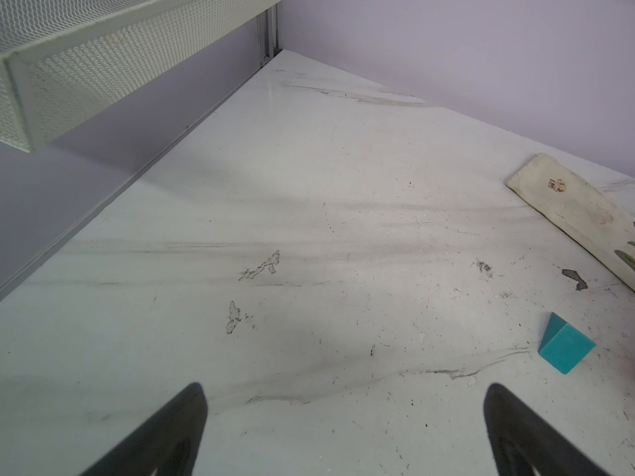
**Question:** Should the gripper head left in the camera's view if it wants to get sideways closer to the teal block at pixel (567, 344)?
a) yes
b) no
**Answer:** b

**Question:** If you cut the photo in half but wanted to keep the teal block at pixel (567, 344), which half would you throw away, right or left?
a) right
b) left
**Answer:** b

